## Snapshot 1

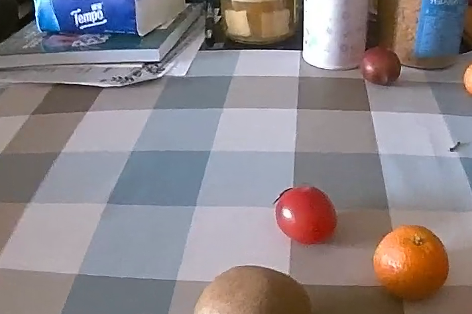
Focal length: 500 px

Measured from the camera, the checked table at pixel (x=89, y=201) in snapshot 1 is 34 cm away.
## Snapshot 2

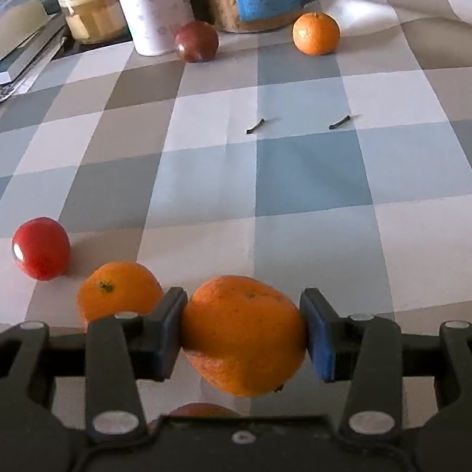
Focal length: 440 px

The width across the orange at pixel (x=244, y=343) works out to 4 cm.
